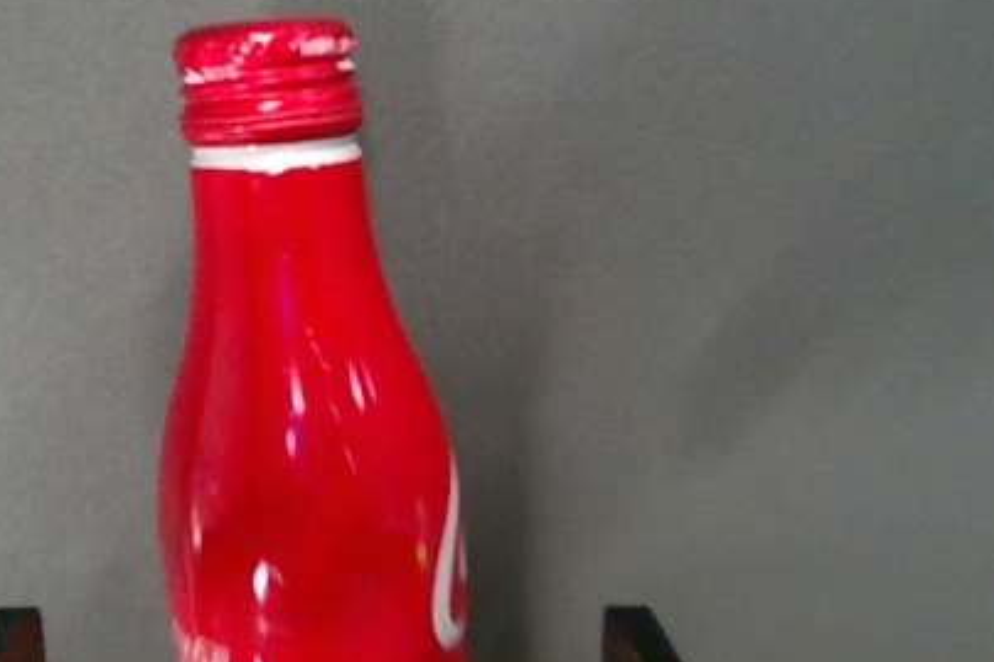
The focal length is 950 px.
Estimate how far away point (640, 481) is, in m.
0.185
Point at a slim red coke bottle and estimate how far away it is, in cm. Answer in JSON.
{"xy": [308, 493], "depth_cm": 13.1}
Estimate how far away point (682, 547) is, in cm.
18.8
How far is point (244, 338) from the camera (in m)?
0.133
